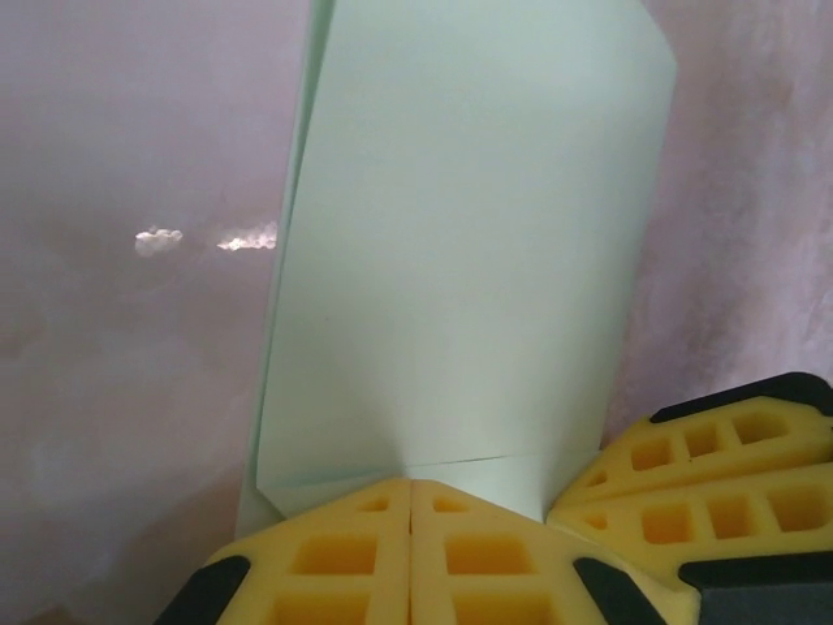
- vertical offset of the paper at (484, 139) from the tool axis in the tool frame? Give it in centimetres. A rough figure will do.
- up: 6 cm
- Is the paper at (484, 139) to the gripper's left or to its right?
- right
